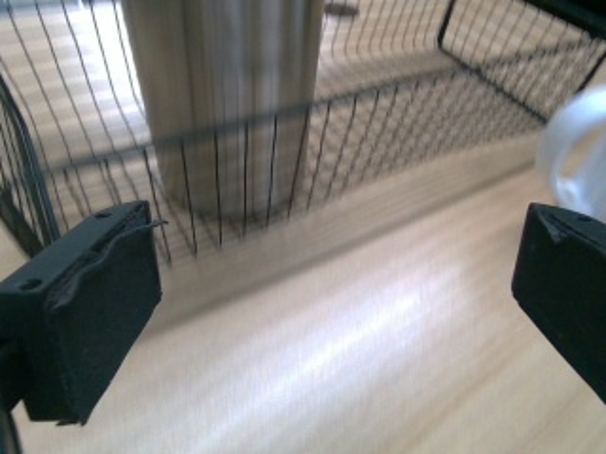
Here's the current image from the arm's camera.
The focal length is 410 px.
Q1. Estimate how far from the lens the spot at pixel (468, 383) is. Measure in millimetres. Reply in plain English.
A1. The distance from the camera to the spot at pixel (468, 383) is 184 millimetres.

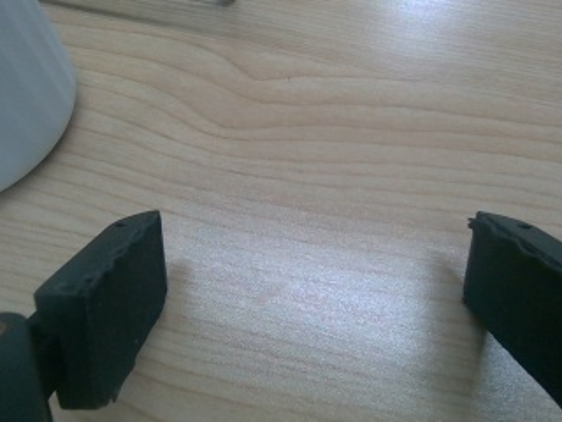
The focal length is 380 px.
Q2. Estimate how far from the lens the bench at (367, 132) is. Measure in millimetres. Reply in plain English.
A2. The distance from the camera to the bench at (367, 132) is 129 millimetres.

